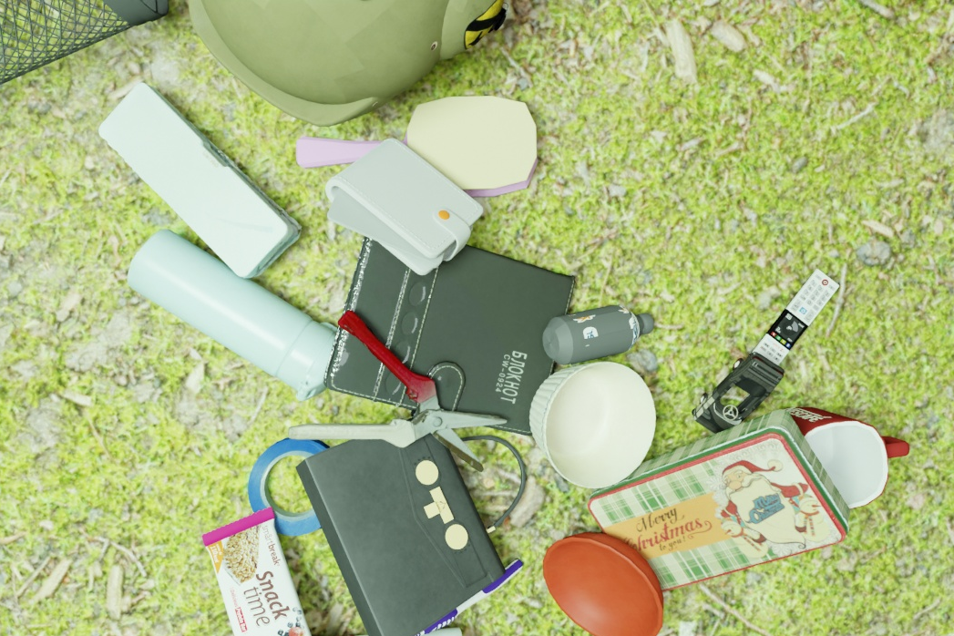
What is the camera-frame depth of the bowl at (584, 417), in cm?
77.2
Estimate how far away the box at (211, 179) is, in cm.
76.3
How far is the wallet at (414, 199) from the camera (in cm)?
71.1
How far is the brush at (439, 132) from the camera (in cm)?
78.1
